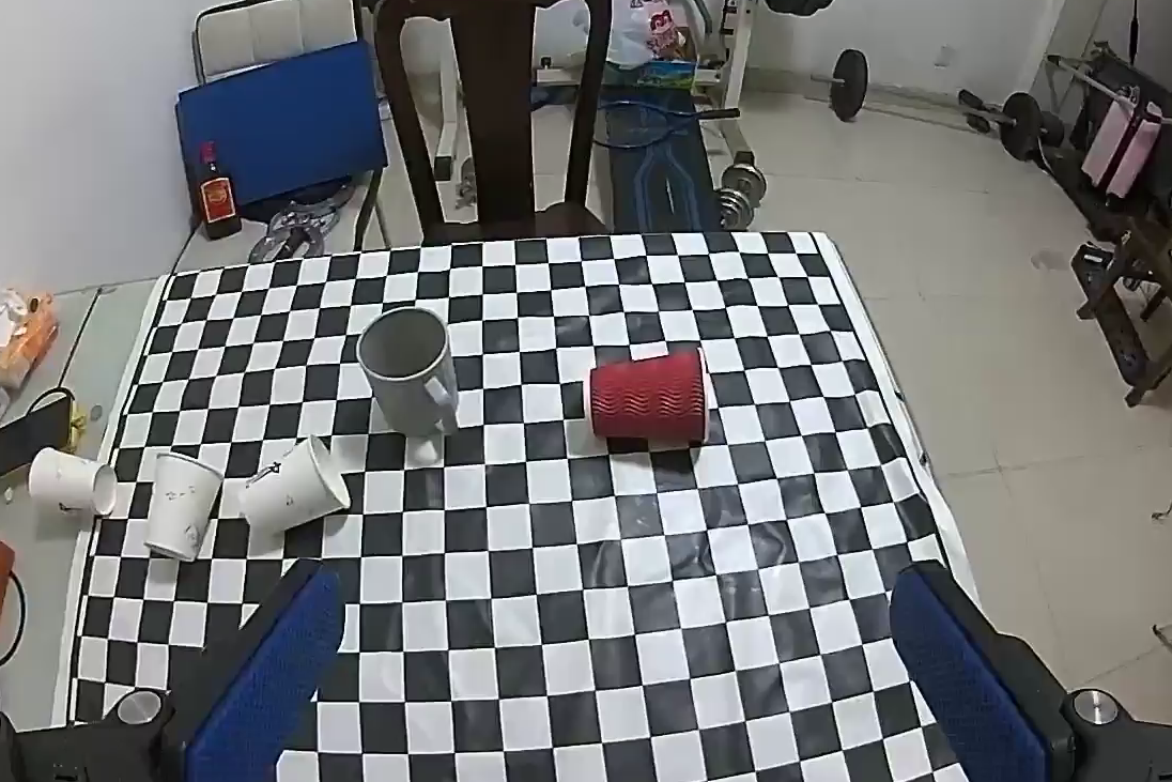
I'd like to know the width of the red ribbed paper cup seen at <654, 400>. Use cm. 7.1 cm
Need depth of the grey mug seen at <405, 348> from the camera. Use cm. 58.8 cm
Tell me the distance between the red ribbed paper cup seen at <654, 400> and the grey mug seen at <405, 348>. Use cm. 23.3 cm
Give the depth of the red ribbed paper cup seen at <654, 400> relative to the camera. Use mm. 571 mm
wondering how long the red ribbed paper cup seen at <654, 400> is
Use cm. 10.1 cm
